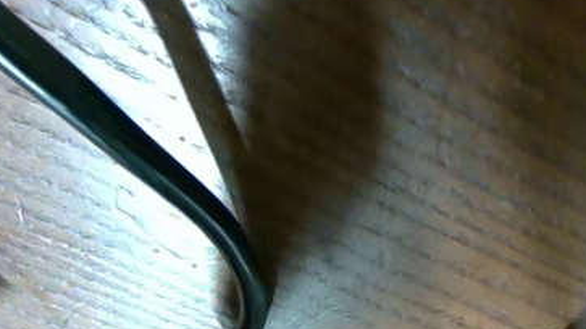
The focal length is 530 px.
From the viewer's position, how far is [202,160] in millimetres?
77

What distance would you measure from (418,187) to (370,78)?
17 mm

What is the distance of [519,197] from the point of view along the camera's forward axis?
0.226 feet

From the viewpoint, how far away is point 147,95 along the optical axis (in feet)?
0.239

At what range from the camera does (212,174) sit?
78 millimetres

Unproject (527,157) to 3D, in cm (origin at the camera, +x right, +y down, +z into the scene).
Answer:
(3.1, -0.1, 6.5)

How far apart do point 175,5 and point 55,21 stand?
16 millimetres

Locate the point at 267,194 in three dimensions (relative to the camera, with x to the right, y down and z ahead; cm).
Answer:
(-0.3, 0.4, 7.8)

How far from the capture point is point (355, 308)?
88 millimetres

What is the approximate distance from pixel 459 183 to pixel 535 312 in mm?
29

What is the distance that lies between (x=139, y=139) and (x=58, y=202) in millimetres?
27

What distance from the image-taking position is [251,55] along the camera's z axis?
0.218 ft

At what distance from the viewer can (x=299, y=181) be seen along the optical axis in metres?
0.075

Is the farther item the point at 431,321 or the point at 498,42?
the point at 431,321

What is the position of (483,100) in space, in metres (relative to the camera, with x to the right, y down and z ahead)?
(0.023, -0.008, 0.063)

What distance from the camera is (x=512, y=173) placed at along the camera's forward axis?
6.7 centimetres

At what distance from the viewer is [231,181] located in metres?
0.078
